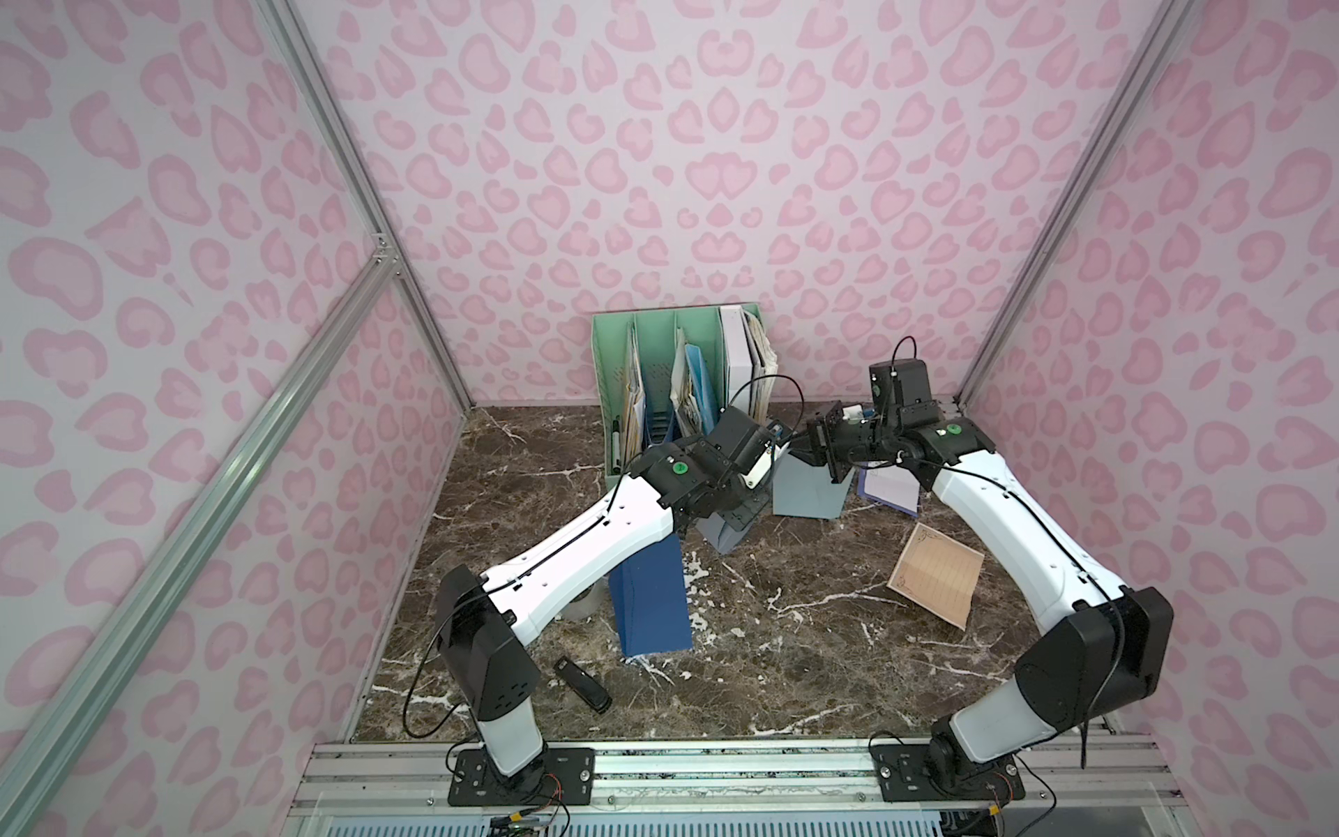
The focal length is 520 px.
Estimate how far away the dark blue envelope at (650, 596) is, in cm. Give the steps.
True span ≈ 12.7 cm
Endpoints: (614, 601), (685, 592)
Span in pixels = √((685 - 614)² + (601 - 592)²) = 72 px
Depth = focal length · true span / span in pixels = 520 · 12.7 / 72 = 91.7 cm
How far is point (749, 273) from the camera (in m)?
1.032
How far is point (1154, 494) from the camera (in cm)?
78.6
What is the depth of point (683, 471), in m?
0.534
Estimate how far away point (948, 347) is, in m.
1.167
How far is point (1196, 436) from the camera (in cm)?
71.9
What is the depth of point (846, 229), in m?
0.963
